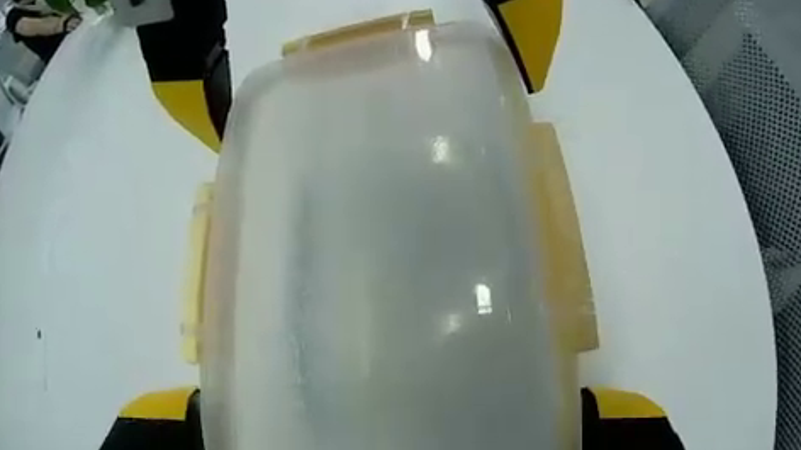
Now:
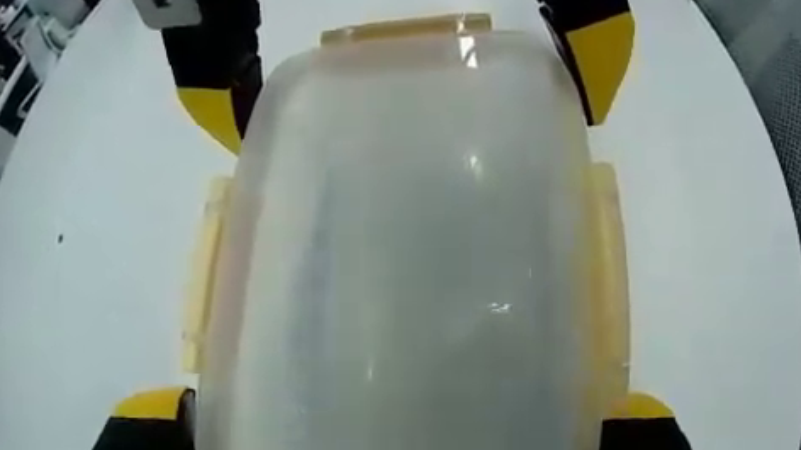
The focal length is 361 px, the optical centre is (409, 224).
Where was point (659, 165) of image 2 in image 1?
[590, 248]
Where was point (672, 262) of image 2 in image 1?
[602, 357]
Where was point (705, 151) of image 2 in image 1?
[648, 218]
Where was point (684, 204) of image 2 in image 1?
[619, 289]
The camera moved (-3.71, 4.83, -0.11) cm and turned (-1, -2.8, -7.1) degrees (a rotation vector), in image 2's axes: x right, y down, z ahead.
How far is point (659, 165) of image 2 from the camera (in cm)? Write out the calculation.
Same point in image 1: (590, 248)
Lens distortion: too large to triangulate
Depth ≈ 14.7 cm
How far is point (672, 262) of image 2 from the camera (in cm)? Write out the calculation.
Same point in image 1: (602, 357)
Lens distortion: too large to triangulate
Depth ≈ 13.1 cm
